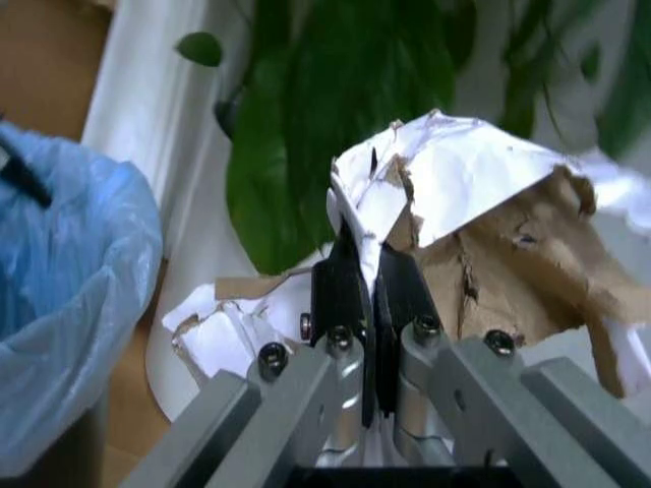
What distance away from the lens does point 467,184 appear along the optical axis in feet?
0.434

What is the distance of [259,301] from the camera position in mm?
150

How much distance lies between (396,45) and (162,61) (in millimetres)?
577

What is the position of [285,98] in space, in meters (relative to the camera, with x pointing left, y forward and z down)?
(0.040, 0.372, -0.127)

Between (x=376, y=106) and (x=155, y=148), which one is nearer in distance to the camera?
(x=376, y=106)

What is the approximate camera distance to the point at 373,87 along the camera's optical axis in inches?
13.21

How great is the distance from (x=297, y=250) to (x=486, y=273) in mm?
248

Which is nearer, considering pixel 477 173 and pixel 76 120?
pixel 477 173

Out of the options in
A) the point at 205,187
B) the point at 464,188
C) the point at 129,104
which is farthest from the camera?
the point at 129,104

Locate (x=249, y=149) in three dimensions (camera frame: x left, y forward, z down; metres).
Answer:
(0.082, 0.377, -0.084)

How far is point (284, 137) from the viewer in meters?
0.377

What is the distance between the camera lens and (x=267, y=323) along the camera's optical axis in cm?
14.8

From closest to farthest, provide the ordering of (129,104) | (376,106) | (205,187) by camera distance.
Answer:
1. (376,106)
2. (205,187)
3. (129,104)

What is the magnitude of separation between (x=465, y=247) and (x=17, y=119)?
1011mm

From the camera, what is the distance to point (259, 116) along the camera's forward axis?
0.374m

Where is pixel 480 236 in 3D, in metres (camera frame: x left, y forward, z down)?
(-0.073, 0.150, -0.004)

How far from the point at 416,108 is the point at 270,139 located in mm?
162

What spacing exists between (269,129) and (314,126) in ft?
0.185

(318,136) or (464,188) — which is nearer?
(464,188)

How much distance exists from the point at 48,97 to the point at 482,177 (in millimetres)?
998

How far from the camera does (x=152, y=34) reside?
698mm

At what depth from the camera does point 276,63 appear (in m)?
0.366

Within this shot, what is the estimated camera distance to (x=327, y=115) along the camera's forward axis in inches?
13.77
